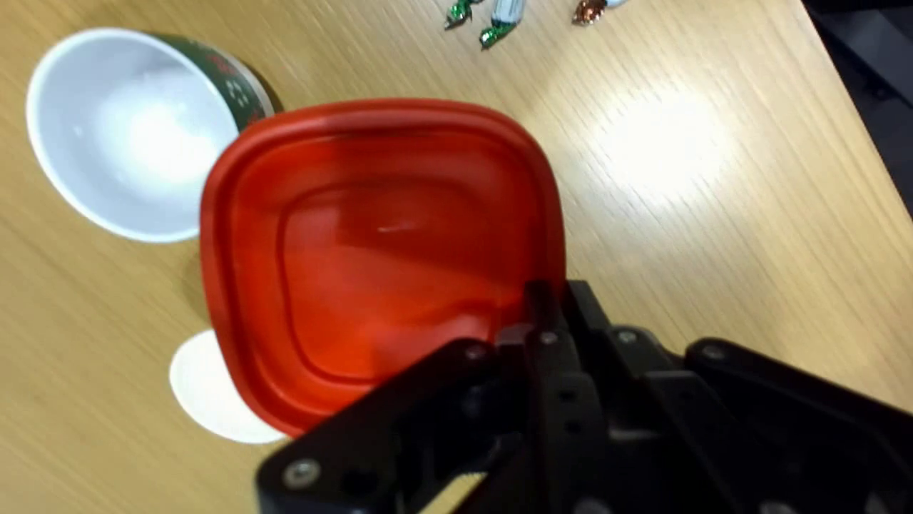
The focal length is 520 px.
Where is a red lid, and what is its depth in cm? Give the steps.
Location: (381, 230)
Edges: (210, 312), (541, 151)
Apparent span = sqrt((541 - 210)**2 + (312 - 151)**2) = 368 px
True span ~ 12.4 cm
Depth = focal length * true span / apparent span = 520 * 12.4 / 368 = 17.5 cm
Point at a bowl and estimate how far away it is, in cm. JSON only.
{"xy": [144, 98], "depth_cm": 34.2}
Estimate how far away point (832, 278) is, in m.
0.401
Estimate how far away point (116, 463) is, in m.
0.518
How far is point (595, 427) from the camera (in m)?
0.089
